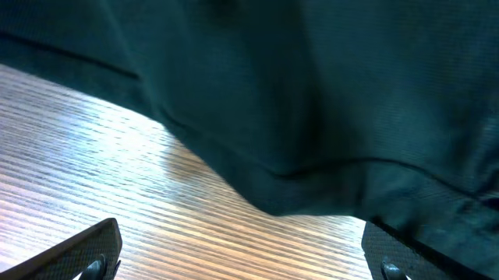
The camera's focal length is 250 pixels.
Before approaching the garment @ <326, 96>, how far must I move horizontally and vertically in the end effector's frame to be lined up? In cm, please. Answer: Right by 2.6 cm; up by 5.0 cm.
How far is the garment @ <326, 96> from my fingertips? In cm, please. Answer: 5.7 cm.
